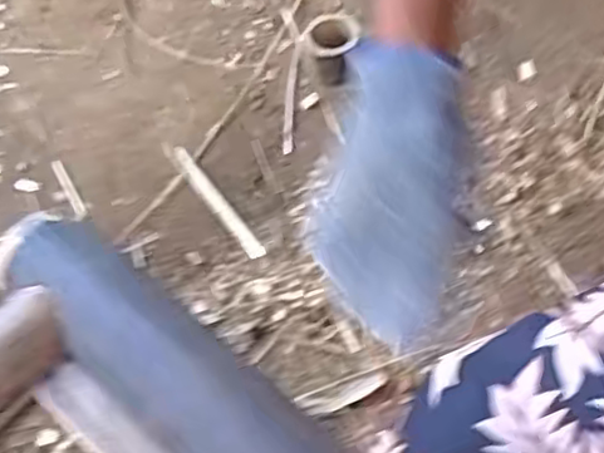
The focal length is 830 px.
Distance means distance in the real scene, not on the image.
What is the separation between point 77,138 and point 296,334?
1.270 ft

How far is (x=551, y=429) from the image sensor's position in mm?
500

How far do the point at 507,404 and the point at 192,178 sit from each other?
0.56 m

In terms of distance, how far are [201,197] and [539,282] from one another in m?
0.40

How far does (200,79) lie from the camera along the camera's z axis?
1.06 m

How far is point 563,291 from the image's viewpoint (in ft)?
2.71

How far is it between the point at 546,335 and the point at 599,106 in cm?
52.0

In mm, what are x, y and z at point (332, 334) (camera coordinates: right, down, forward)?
(32, 114, 862)

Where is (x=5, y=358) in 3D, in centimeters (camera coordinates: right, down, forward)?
(-18.1, 8.3, 53.3)

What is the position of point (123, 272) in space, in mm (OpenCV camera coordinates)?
(-113, 31, 550)

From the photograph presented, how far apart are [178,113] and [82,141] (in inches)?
4.79

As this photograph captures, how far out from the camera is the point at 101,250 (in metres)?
0.56

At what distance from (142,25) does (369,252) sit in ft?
2.76

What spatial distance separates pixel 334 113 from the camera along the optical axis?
3.304 ft

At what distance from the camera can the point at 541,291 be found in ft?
2.73

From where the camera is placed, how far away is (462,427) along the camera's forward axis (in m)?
0.53

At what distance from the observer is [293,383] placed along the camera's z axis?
83.3cm

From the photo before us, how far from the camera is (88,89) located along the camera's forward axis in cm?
109.5
